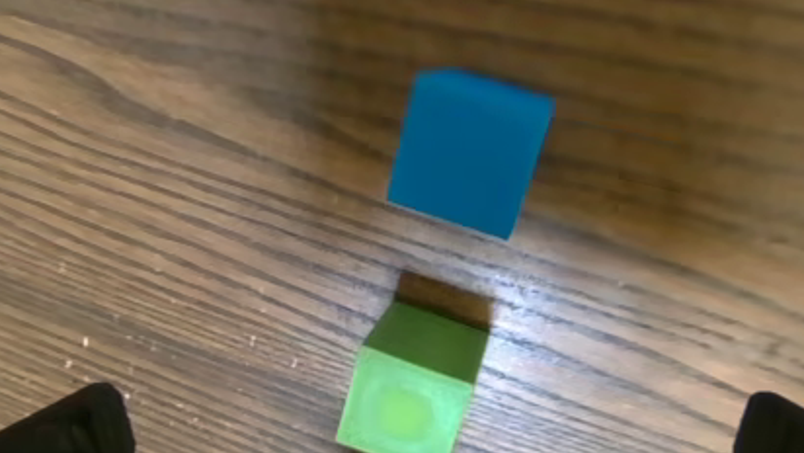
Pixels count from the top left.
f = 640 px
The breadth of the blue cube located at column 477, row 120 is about 2.6 cm.
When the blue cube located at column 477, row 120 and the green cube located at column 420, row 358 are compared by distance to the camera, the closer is the blue cube.
